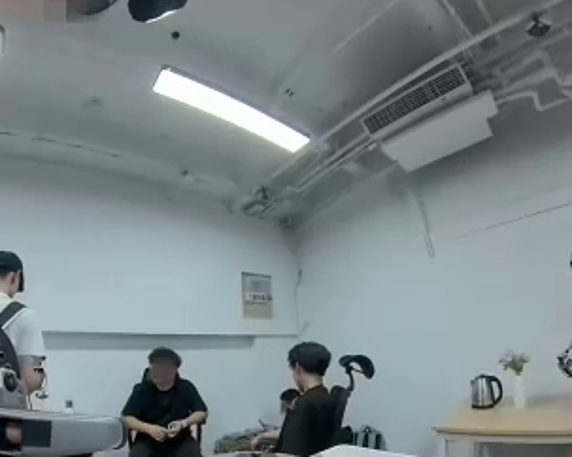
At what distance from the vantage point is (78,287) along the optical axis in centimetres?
216.8

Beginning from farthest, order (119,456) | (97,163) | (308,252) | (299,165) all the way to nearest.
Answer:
(308,252)
(299,165)
(97,163)
(119,456)

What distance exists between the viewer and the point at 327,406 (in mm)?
1232

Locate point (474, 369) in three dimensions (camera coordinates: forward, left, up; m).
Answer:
(2.062, -1.690, -1.112)

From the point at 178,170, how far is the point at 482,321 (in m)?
3.14

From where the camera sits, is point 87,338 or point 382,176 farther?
point 382,176

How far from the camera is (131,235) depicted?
270.7 centimetres

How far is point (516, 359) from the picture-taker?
4.655ft

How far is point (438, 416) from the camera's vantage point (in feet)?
6.93

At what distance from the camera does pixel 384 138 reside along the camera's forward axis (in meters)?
2.56

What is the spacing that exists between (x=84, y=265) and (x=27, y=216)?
2.371 feet

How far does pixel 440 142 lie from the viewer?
8.111 ft

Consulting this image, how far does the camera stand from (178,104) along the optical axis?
2494 mm

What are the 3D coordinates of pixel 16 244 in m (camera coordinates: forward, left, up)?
(1.940, 2.356, 0.020)

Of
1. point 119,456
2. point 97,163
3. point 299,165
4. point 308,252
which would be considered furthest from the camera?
point 308,252

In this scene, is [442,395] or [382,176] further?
[382,176]

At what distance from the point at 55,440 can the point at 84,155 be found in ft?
10.21

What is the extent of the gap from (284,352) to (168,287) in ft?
5.61

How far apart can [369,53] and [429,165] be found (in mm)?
1259

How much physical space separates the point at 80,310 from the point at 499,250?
3.73 m

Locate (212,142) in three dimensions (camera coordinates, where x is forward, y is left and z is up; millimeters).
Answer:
(2954, 736, 904)

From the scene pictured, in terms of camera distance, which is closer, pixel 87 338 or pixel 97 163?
pixel 87 338

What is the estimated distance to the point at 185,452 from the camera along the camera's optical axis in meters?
1.64
